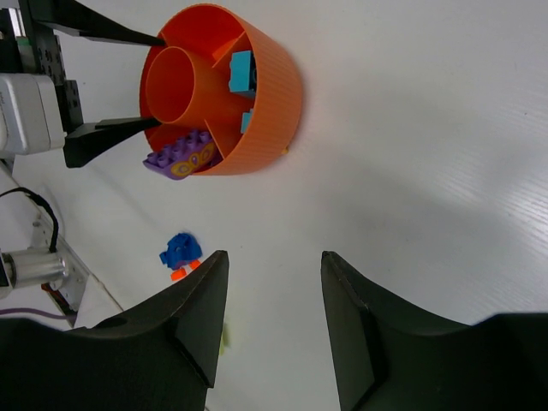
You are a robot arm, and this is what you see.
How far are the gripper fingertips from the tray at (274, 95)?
18.0 centimetres
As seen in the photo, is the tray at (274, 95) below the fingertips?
no
